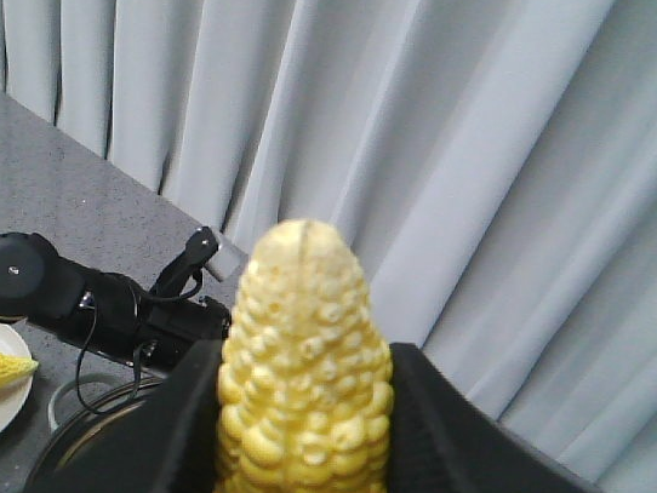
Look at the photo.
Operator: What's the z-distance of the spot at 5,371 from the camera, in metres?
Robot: 0.585 m
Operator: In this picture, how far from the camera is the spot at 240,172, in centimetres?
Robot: 83.8 cm
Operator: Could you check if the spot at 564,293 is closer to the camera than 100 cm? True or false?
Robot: True
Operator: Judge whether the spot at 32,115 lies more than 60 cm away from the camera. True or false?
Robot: True
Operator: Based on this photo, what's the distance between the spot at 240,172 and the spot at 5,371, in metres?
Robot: 0.391 m
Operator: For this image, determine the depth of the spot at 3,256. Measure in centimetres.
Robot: 38.9 cm
